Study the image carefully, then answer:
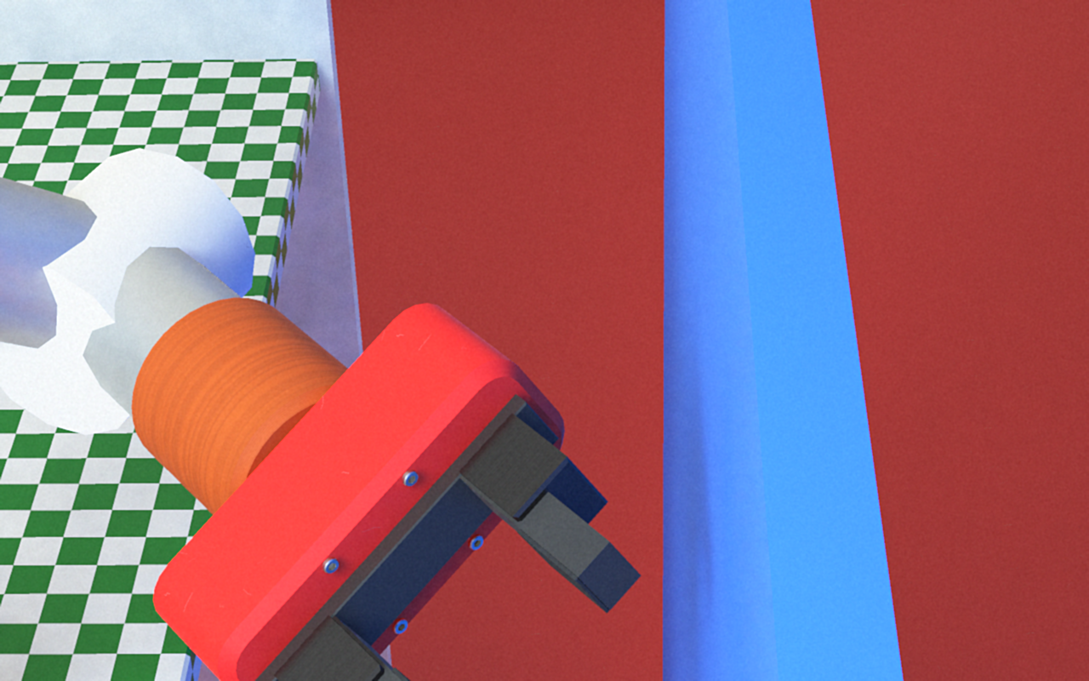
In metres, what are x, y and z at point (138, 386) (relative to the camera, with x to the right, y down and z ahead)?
(-0.130, 0.015, 0.741)

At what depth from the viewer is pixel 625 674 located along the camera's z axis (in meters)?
2.144

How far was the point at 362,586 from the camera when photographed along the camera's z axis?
67.5 centimetres

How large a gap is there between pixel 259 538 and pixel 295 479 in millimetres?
20

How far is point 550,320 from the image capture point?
259.8 cm

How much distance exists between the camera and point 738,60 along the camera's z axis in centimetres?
53.9

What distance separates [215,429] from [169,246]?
0.105 m

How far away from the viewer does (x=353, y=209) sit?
9.162 ft

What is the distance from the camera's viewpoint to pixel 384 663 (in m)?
0.656

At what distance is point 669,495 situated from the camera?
4.960 feet

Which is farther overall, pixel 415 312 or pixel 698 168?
pixel 698 168

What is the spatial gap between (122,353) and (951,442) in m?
1.743

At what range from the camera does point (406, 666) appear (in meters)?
2.160

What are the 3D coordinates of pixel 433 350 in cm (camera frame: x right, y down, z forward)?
(-3.3, 0.3, 68.8)

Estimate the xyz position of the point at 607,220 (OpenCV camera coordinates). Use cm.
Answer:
(7.5, -14.3, 275.9)

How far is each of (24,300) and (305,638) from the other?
16.8 centimetres

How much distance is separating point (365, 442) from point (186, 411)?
71mm

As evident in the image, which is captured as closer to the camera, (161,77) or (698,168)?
(698,168)

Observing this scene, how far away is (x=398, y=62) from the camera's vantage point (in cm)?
307.9

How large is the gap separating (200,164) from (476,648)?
79.9cm

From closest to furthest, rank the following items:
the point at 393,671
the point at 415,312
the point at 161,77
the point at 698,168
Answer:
the point at 393,671
the point at 415,312
the point at 698,168
the point at 161,77

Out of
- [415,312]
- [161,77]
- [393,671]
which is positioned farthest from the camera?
[161,77]

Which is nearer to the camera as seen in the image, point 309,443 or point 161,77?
point 309,443
